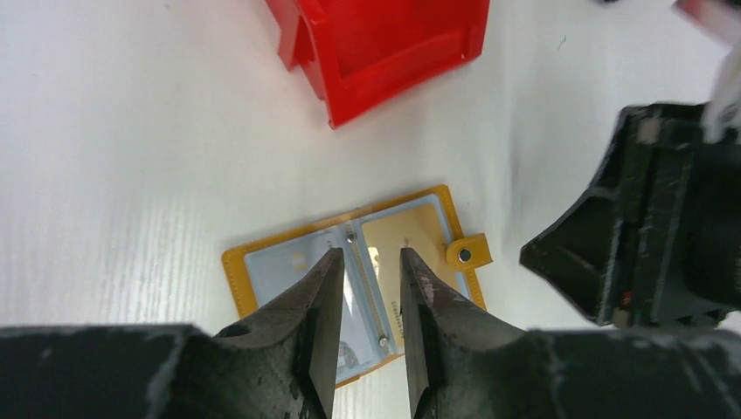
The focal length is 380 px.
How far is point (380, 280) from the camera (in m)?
0.253
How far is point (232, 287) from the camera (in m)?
0.225
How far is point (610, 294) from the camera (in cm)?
17.0
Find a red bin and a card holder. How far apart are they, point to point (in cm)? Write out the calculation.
Red bin: pixel (369, 47), depth ≈ 26.2 cm
Card holder: pixel (412, 222), depth ≈ 25.8 cm
Offset in the image plane ≈ 12.5 cm
Depth offset = 26.2 - 25.8 = 0.4 cm
Total distance = √(offset in the image plane² + depth offset²) = √(12.5² + 0.4²) = 12.5 cm
